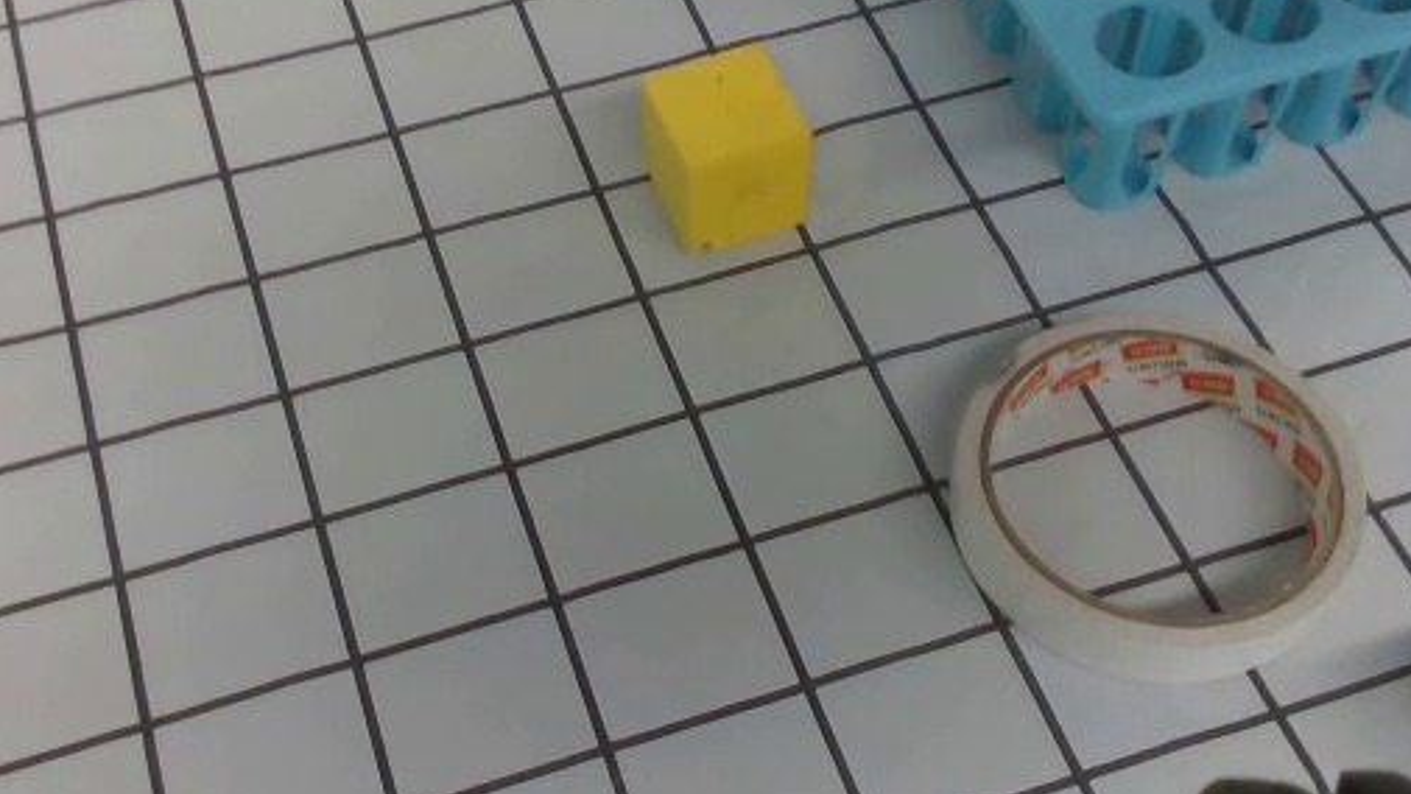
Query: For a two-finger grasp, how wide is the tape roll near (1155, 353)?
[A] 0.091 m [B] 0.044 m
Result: A
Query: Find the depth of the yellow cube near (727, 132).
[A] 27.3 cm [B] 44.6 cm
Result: B
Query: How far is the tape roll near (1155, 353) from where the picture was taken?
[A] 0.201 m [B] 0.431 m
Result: B
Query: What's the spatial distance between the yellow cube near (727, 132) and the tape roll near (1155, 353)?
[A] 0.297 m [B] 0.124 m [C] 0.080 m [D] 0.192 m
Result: B
